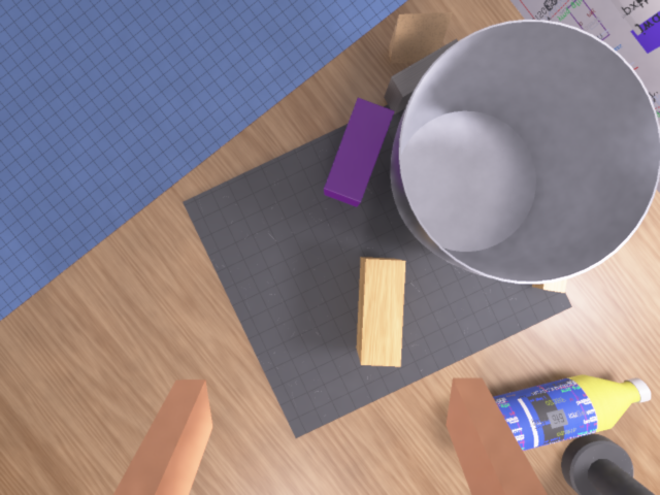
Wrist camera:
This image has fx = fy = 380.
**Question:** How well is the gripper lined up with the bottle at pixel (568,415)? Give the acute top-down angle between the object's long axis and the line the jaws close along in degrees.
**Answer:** 14°

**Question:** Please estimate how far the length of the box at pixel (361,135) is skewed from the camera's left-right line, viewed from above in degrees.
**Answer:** 70°

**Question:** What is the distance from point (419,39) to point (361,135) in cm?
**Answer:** 16 cm

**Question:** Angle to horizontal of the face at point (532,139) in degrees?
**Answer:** 73°

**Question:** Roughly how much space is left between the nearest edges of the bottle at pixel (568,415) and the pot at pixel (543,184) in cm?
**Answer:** 18 cm

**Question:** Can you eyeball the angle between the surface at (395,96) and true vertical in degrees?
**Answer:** 0°

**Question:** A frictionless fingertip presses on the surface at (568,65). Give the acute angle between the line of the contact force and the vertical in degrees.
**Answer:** 86°

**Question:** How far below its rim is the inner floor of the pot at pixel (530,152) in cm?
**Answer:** 17 cm

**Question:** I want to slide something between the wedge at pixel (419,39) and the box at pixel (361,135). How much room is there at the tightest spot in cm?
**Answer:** 9 cm

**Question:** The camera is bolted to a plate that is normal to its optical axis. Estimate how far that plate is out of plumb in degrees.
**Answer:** 89°

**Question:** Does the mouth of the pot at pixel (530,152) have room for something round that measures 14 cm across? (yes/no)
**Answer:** Yes

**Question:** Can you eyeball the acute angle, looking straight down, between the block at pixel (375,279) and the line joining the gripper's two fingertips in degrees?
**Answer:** 87°

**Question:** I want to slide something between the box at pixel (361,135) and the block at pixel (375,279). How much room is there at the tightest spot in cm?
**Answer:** 7 cm

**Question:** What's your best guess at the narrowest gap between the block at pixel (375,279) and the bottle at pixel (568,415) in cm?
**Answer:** 13 cm

